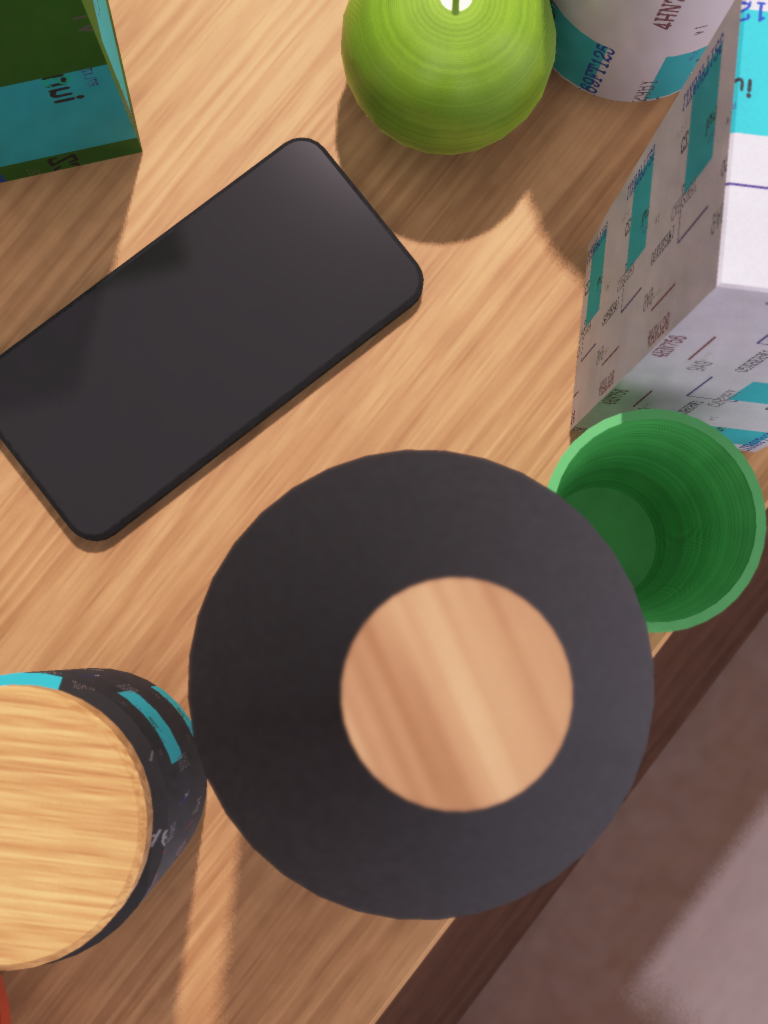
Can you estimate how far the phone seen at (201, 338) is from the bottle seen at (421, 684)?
About 33.1 cm
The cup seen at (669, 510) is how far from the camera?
About 46.7 cm
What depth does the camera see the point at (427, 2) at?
About 43.7 cm
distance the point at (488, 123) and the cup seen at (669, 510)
About 14.7 cm
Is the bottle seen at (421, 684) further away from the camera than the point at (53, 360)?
Nope
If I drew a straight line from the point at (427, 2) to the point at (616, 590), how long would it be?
About 26.6 cm
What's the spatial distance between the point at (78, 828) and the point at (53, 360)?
About 19.7 cm
